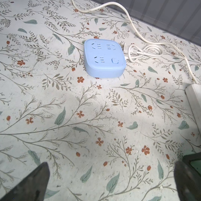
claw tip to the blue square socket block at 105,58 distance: 10 in
